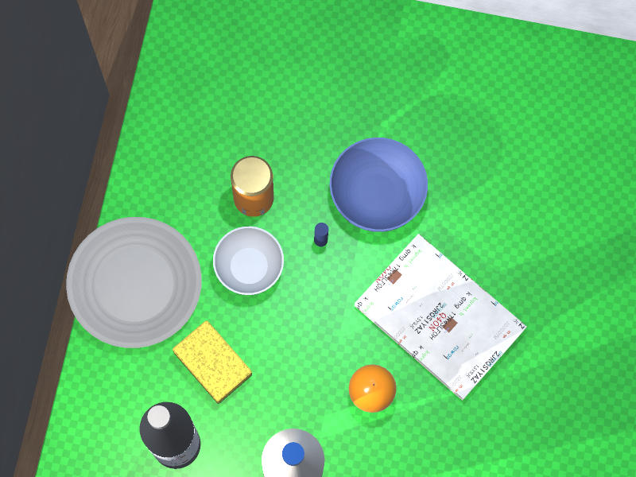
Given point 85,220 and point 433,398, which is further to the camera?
point 85,220

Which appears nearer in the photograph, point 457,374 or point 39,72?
point 457,374

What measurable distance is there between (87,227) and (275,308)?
3.272 feet

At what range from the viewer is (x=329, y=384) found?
2215 mm

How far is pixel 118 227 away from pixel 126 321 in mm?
153

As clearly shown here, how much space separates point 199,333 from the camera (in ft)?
7.227

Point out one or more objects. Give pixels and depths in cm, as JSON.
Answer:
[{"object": "bottle", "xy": [292, 455], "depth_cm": 187.5}, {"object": "cylinder", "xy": [321, 234], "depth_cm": 221.3}]

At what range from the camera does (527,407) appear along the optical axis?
7.253 feet

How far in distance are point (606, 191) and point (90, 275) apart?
85.6cm

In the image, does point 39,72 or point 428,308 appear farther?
point 39,72

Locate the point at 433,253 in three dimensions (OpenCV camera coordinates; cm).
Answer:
(18.7, 2.4, 225.9)

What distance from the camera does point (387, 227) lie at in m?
2.258

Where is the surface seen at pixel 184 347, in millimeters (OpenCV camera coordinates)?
(-210, 170, 2197)

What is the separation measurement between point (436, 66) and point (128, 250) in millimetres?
602

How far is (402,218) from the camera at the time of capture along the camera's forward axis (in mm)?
2270

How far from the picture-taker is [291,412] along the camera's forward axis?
2.202 m

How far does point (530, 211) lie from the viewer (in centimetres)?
229.7

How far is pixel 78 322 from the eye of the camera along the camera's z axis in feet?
7.332
